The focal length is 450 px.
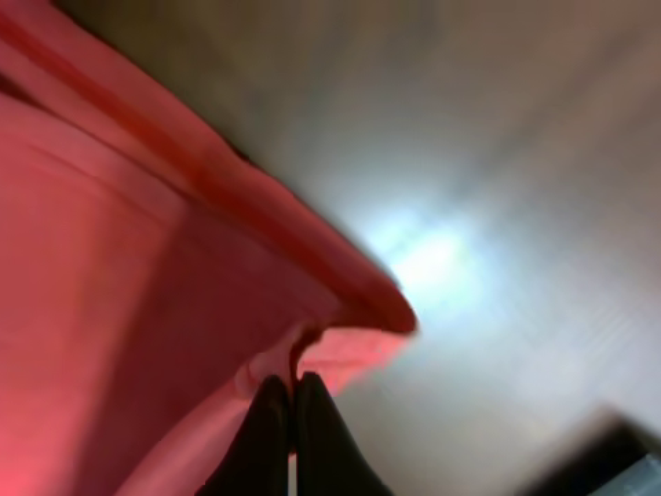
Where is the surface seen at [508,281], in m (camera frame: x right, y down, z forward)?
(0.072, 0.014, 0.188)

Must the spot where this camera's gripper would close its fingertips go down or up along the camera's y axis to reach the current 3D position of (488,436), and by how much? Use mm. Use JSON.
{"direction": "down", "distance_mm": 59}

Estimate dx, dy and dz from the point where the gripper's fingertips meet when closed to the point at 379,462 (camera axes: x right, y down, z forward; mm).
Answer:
(33, 74, 135)

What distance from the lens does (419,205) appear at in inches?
6.58

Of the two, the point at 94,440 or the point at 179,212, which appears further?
the point at 94,440

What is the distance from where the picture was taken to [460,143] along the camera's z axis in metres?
0.158

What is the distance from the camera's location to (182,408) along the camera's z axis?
181 mm

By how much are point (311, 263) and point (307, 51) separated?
7.4cm

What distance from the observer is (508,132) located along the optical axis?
15.9 centimetres

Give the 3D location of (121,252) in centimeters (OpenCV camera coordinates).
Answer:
(-7.5, 0.2, 15.5)

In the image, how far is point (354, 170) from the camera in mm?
158

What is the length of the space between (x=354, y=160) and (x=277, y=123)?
0.029 metres

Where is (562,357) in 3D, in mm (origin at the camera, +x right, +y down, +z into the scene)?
(104, 49, 211)

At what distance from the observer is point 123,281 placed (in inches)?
6.26

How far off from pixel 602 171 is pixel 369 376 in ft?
0.399

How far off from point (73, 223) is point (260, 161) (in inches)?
2.73

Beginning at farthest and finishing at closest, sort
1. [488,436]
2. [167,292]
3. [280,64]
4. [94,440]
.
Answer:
1. [488,436]
2. [94,440]
3. [167,292]
4. [280,64]

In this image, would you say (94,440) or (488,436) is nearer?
(94,440)

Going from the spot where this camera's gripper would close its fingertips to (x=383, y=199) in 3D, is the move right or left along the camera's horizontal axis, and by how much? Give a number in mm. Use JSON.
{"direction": "right", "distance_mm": 28}

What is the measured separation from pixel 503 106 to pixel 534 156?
0.075 ft

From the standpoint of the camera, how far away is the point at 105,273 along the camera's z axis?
0.515ft

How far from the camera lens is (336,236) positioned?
0.168m

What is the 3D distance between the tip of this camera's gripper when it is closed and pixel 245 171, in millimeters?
85

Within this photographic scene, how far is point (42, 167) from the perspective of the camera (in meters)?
0.140

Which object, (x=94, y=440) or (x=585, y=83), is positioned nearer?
(x=585, y=83)

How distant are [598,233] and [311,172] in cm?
11.5

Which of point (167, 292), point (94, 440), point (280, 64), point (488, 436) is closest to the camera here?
point (280, 64)
